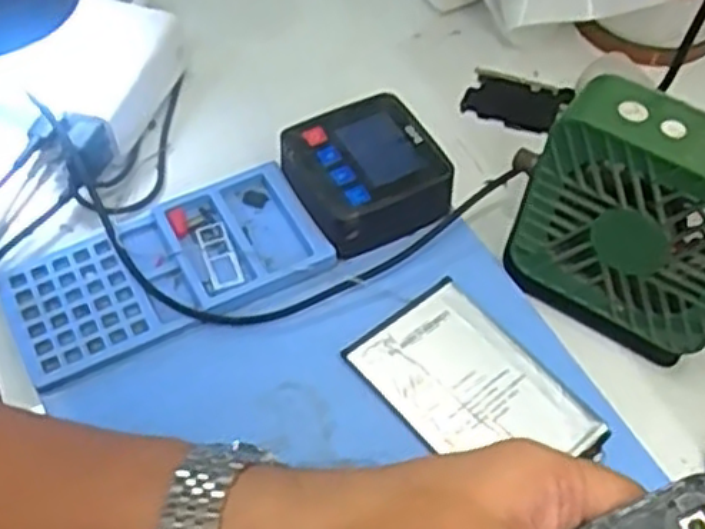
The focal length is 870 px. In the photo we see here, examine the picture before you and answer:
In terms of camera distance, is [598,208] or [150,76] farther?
[150,76]

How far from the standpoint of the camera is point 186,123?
0.504 m

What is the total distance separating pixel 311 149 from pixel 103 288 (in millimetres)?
120

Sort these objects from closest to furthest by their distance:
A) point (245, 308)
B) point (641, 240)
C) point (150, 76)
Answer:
point (641, 240) → point (245, 308) → point (150, 76)

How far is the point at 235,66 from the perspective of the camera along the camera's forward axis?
1.781 ft

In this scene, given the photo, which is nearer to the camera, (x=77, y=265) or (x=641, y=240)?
(x=641, y=240)

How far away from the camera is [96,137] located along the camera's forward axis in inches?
17.55

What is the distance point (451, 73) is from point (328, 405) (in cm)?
23.3

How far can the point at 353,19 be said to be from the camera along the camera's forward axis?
22.18 inches

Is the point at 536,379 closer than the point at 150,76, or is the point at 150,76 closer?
the point at 536,379

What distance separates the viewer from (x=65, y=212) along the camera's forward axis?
44.9cm

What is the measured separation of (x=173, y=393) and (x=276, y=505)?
0.128 meters

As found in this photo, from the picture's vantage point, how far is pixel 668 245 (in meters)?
0.360

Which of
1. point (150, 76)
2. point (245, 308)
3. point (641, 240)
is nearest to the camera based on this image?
point (641, 240)

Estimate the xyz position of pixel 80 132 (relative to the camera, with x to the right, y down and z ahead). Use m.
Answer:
(-0.137, -0.067, 0.442)

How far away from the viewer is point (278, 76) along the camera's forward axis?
1.799 ft

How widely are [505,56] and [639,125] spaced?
20.4 centimetres

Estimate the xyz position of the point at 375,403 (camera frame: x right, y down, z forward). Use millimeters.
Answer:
(10, 62, 389)

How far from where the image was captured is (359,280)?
1.365 ft

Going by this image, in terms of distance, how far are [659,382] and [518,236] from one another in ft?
0.308

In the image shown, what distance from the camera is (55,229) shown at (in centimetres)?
45.0

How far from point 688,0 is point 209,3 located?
0.953 feet

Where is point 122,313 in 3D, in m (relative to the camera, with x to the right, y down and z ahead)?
(-0.107, 0.023, 0.405)
